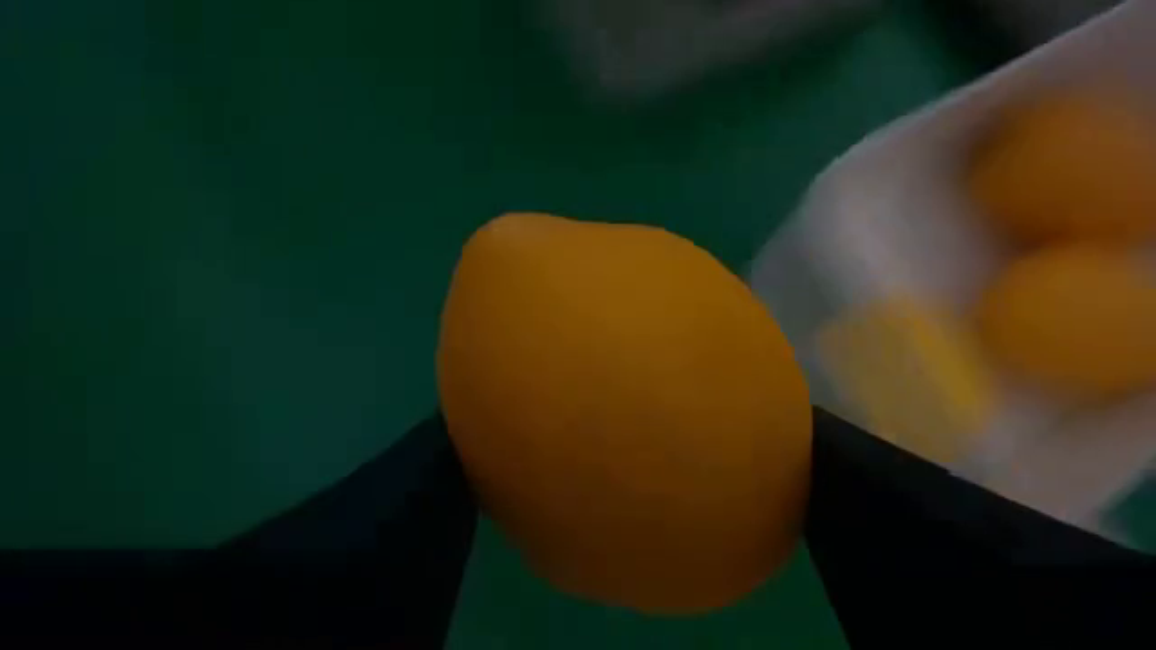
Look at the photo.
how wide the yellow-orange citrus fruit seen at (x=624, y=389) is? 2.3 in
